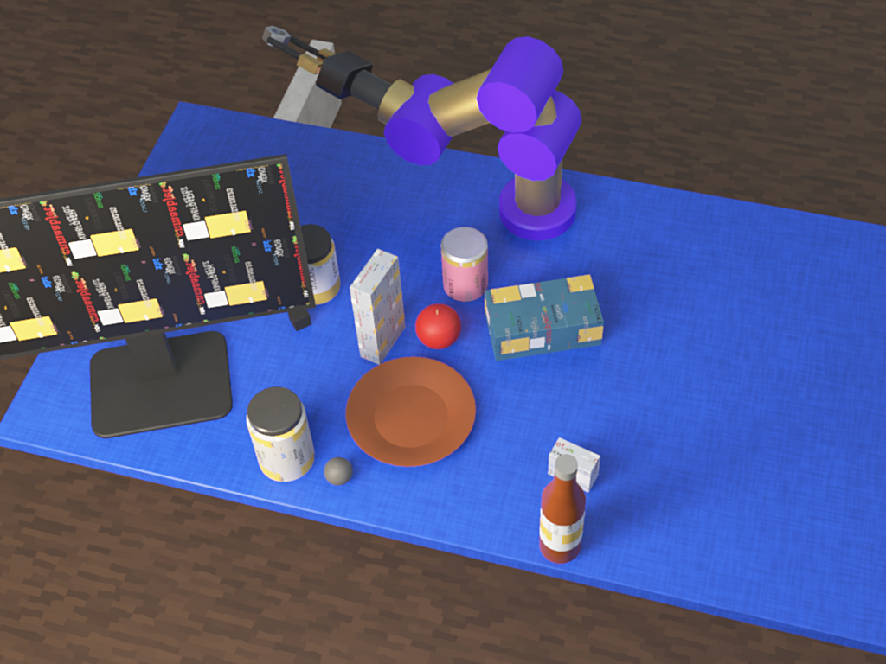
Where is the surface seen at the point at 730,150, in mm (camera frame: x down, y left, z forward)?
(-495, -782, 3527)

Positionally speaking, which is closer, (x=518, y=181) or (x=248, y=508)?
(x=518, y=181)

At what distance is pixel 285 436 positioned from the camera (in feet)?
6.063

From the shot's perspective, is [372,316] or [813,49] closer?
[372,316]

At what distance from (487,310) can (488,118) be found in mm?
302

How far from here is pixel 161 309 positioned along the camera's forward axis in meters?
1.902

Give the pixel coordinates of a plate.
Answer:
(410, 411)

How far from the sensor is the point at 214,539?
2.892 meters

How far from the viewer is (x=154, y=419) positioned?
2.010 metres

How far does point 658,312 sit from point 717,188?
1.437 meters

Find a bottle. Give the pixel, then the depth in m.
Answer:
[562,513], 1.736 m

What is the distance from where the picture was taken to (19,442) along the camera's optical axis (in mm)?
2008

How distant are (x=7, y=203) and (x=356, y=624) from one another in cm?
139.3

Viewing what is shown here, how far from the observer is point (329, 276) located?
2.095m

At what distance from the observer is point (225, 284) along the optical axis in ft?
6.184

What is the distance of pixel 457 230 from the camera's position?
2082 millimetres

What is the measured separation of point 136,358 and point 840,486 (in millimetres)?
1079

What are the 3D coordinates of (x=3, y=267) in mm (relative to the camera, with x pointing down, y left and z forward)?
(-88, 600, 1771)

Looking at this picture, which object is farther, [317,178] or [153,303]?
[317,178]
